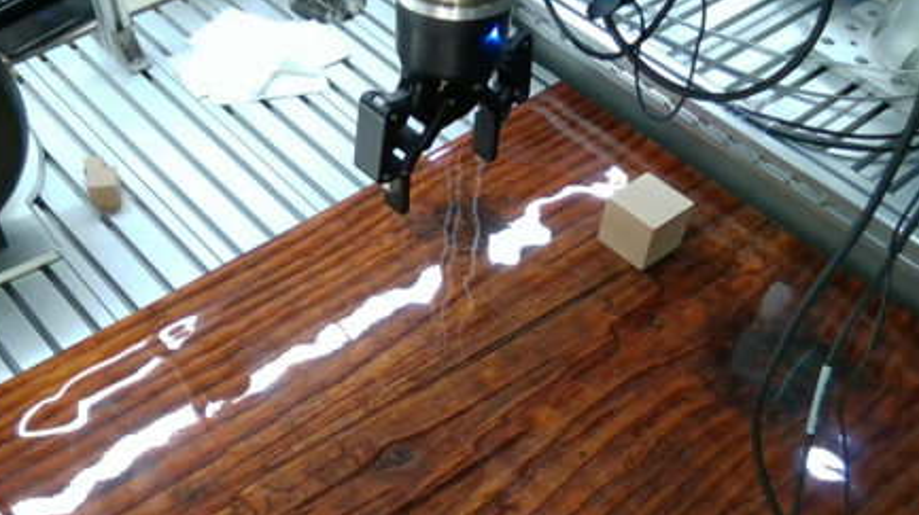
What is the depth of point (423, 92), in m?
0.647
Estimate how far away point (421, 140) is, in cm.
66.9
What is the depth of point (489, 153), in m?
0.751
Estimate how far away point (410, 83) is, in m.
0.649
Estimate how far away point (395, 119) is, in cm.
64.4
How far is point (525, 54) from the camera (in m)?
0.694
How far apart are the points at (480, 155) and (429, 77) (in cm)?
12.7
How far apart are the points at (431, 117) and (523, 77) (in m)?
0.092
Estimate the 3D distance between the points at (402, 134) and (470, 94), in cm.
5.5
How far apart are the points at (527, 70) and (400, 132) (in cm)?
11.0
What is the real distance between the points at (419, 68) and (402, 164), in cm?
7.0
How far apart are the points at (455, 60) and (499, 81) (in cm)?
11.7
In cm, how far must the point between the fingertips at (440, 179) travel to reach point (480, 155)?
4.2
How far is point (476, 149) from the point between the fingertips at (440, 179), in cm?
4.2
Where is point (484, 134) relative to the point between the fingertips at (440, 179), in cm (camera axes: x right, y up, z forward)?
3.4, 3.3, -0.1
